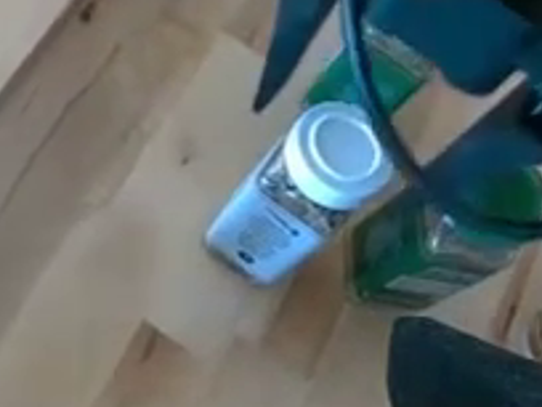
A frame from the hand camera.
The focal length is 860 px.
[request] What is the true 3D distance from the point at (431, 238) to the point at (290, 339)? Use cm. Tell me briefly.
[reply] A string stretched from the point at (431, 238) to the point at (290, 339) would measure 9.1 centimetres.
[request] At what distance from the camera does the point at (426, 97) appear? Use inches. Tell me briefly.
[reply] The range from the camera to the point at (426, 97) is 21.8 inches.
